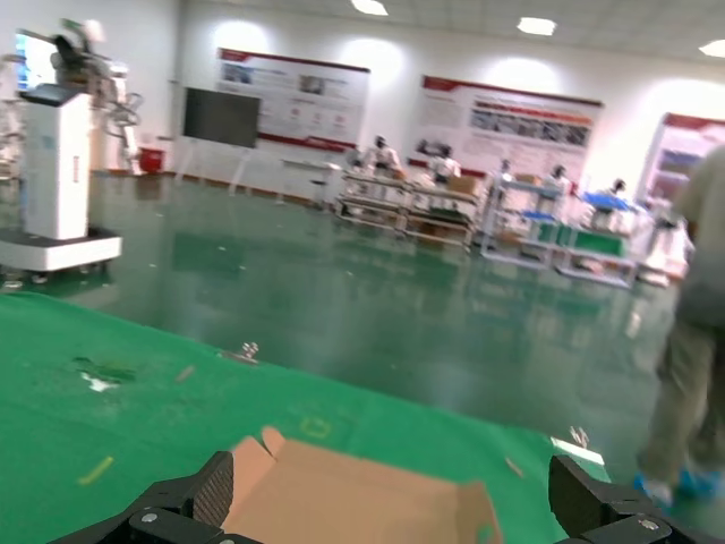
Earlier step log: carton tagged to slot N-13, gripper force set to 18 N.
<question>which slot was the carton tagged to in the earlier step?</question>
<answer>The carton was tagged to slot N-13.</answer>
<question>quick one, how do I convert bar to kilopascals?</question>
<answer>Multiply the value in bar by 100 to get kilopascals.</answer>
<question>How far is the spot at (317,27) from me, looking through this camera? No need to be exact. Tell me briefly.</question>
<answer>Measured from the camera, the spot at (317,27) is 6.2 m away.</answer>
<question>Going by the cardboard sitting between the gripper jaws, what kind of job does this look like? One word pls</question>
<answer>Packing</answer>
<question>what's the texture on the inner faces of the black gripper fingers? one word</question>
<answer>Ridged</answer>
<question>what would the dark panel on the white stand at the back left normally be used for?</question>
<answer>Displaying information or presentations</answer>
